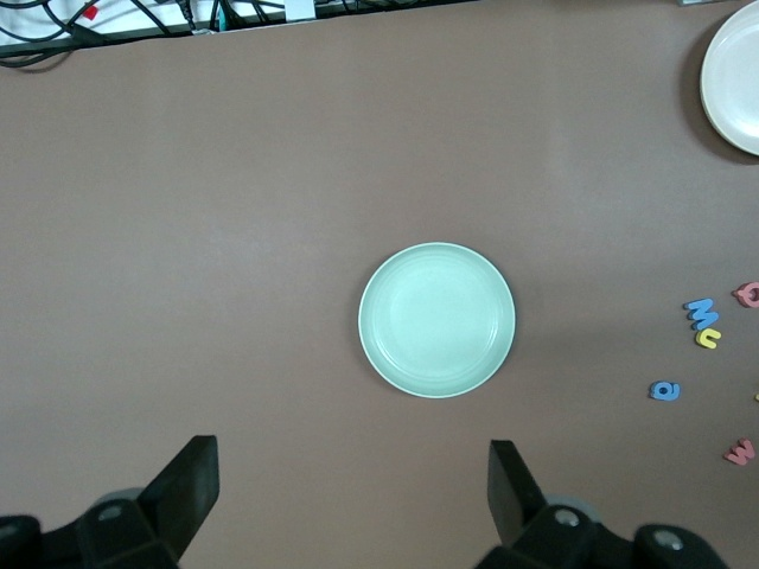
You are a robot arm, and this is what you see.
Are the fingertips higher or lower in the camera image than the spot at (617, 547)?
Higher.
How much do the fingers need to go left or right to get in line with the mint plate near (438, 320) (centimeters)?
Right: 8.1 centimeters.
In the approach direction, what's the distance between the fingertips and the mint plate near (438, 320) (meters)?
0.439 meters.
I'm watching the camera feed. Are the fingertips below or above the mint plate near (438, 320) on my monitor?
Below.
